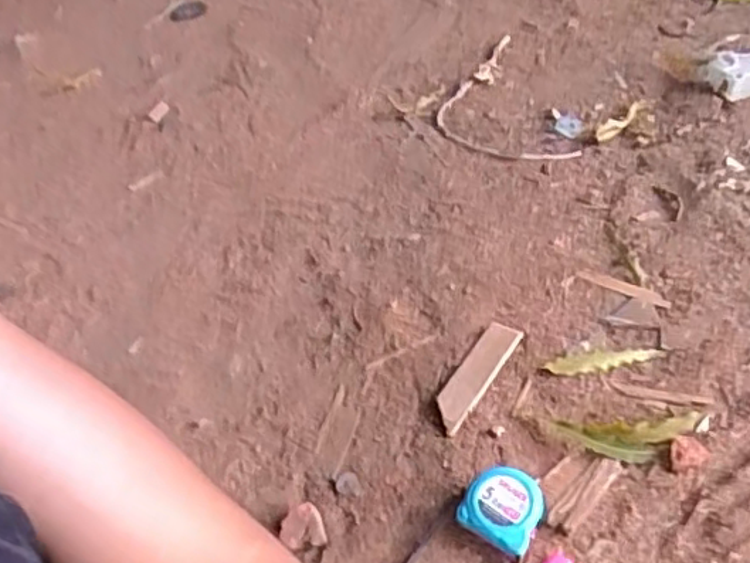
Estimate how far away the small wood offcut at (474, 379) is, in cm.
77.6
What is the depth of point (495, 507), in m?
0.649
